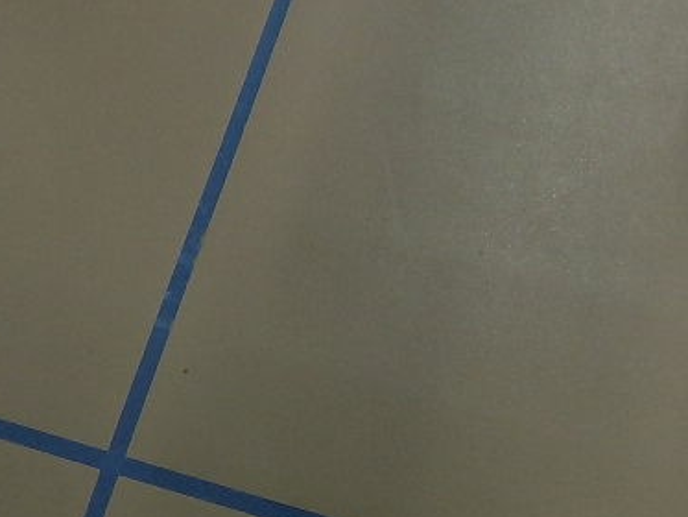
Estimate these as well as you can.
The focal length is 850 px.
What's the z-distance of the point at (593, 324) from the camera? Tell me briefly. -> It's 45.3 cm away.
Work out how far the point at (548, 285) is from the point at (47, 287). Tell me briefly. -> Around 27.7 cm, point to point.
How far is the point at (262, 263) from where the picture was taken? Tell me briefly. -> Estimated at 47.8 cm.
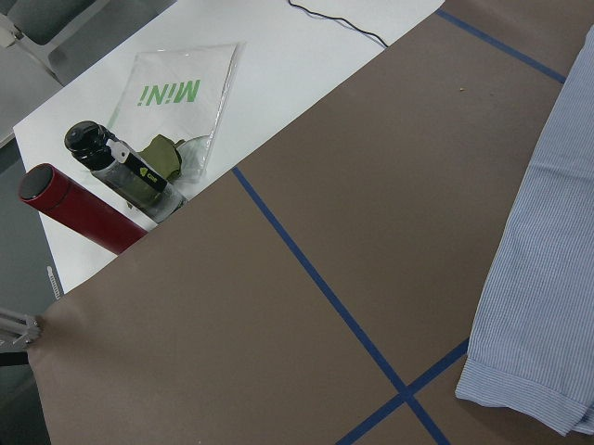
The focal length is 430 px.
What's the z-distance of the point at (264, 228) from the camera? Tell me briefly. -> It's 59.1 cm away.
Work out how far the point at (32, 164) is from the point at (464, 104). Tell me briefly. -> Around 94.3 cm, point to point.
How far is the point at (54, 372) from where the picture was taken? Tell me briefly. -> Estimated at 59.7 cm.
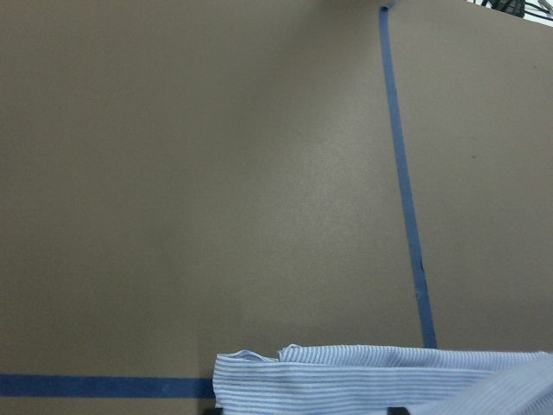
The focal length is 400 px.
What's the z-distance of the point at (166, 234) from the camera? Tell me briefly. -> It's 24.5 cm away.
Work out how far the point at (165, 233) is from the point at (295, 108). Tell me briefly. -> Around 14.4 cm, point to point.
How far is the point at (295, 108) from where the picture was taken? Tell me briefly. -> Estimated at 31.5 cm.
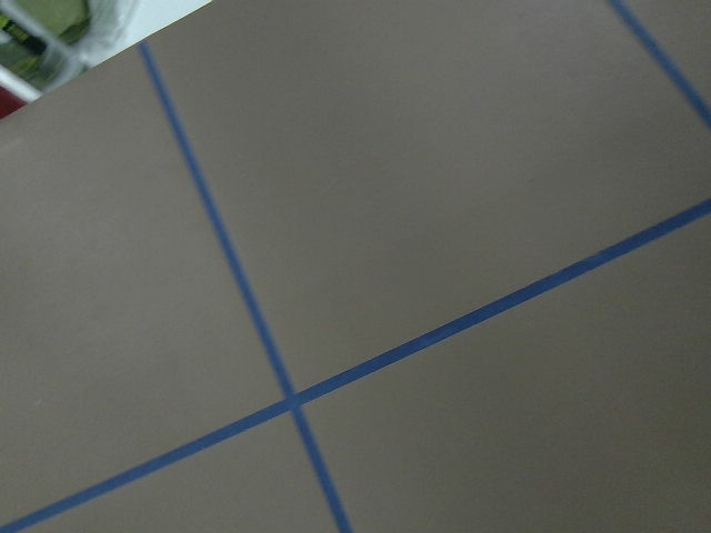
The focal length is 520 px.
What's the z-distance of the point at (599, 281) from the camera? Tell me briefly. -> It's 39.3 cm away.
Work out how far the point at (599, 281) is from the point at (129, 136). Tell me briefly. -> Around 44.6 cm, point to point.
How far is the point at (400, 504) from where the picture was taken? Tell me briefly. -> Estimated at 38.5 cm.
